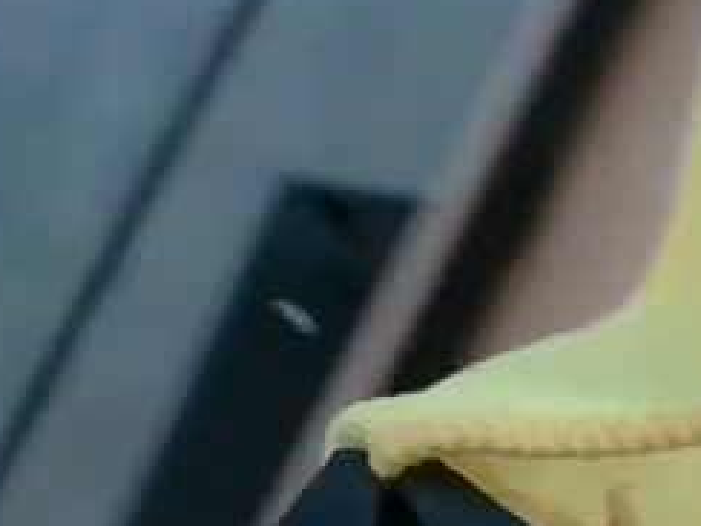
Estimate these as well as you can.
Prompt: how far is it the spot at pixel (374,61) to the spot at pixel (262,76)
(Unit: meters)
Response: 0.26 m.

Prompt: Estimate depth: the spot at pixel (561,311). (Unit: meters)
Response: 0.33 m.

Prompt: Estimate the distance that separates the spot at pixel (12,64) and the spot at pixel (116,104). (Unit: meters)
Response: 0.53 m.

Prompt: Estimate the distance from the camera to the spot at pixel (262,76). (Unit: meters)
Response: 1.85 m.

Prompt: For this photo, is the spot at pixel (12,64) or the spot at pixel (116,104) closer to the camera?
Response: The spot at pixel (116,104).

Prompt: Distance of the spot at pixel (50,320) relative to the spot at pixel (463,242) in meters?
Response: 1.71 m.

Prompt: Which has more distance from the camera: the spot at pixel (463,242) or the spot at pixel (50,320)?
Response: The spot at pixel (50,320).

